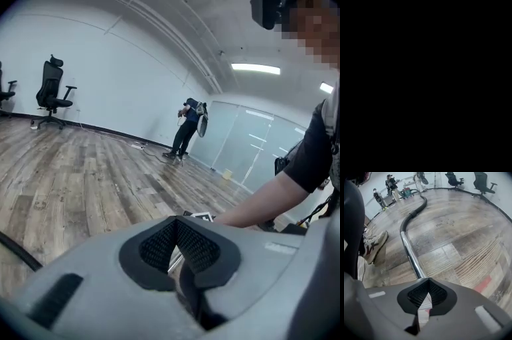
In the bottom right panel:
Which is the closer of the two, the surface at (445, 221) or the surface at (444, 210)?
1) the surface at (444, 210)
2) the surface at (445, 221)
2
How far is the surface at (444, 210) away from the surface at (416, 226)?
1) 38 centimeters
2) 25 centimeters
2
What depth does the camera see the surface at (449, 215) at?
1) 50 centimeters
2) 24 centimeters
2
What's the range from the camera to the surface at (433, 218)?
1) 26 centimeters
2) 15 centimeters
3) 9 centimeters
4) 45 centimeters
1
